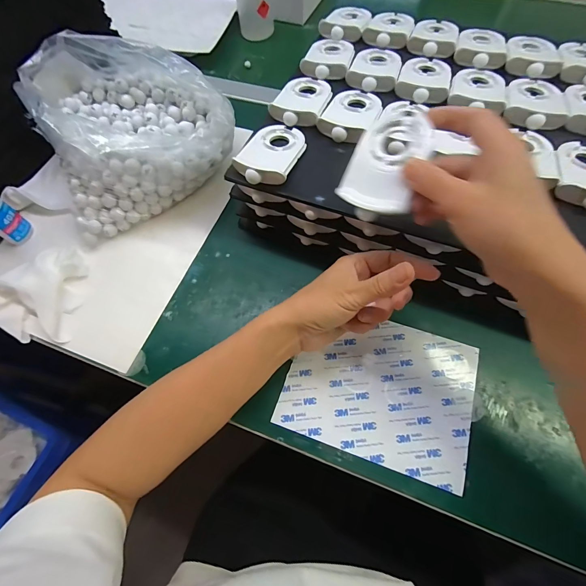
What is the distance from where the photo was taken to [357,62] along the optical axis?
39.9cm

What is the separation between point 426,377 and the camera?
0.317 metres

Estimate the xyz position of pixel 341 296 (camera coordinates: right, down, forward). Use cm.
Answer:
(3.8, 0.3, 25.7)

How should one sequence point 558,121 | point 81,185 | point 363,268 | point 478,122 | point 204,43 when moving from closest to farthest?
point 478,122 < point 363,268 < point 558,121 < point 81,185 < point 204,43

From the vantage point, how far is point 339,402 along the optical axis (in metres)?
0.309

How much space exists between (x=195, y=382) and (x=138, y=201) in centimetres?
24.8

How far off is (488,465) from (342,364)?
0.150m

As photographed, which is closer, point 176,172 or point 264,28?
point 176,172

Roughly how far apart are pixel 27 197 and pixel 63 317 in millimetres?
190

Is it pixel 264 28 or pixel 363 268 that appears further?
pixel 264 28

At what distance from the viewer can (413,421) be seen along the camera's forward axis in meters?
0.298

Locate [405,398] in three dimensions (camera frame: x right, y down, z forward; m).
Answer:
(0.108, 0.101, 0.308)

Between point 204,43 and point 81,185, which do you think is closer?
point 81,185

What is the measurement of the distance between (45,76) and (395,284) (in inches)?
20.50

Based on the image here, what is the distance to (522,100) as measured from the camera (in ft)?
1.128

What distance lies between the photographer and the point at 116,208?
1.272 ft

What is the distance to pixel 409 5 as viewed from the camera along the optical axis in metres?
0.728

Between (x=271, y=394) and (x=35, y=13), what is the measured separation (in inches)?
21.36

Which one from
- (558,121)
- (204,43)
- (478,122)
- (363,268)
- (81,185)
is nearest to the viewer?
(478,122)

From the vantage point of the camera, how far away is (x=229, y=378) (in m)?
0.274

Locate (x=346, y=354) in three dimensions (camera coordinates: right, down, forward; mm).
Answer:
(55, 63, 330)

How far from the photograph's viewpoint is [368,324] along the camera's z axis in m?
0.288

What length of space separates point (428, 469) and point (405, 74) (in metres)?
0.426
